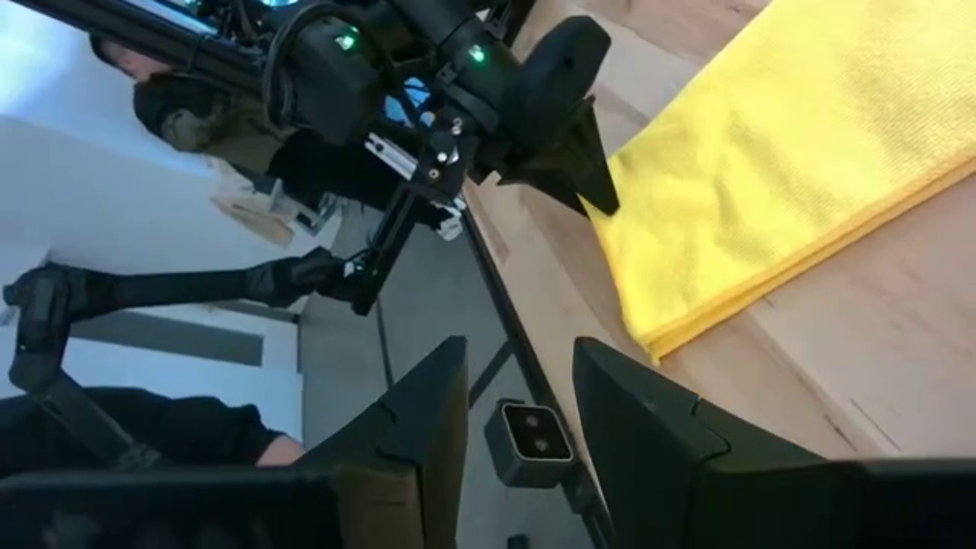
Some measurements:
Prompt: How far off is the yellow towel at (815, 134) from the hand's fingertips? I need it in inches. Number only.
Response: 8.9

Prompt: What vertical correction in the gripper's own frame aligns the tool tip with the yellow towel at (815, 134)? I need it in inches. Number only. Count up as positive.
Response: 1.3

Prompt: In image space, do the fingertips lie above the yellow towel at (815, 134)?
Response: no

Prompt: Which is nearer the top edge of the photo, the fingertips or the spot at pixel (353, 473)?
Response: the fingertips

